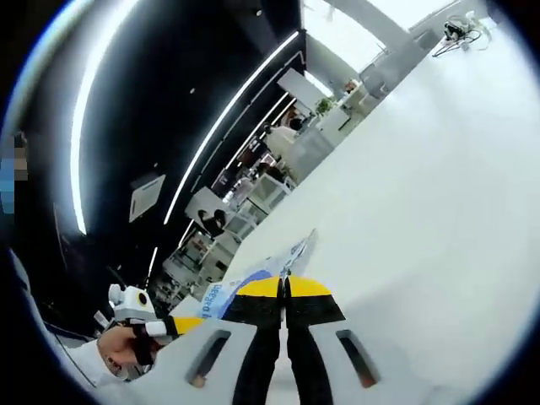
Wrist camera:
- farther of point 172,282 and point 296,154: Point 172,282.
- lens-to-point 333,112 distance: 3.02 m.
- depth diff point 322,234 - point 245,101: -4.20 m.
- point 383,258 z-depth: 0.23 m.
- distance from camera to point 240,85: 3.20 m.
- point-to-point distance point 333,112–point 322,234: 3.21 m.
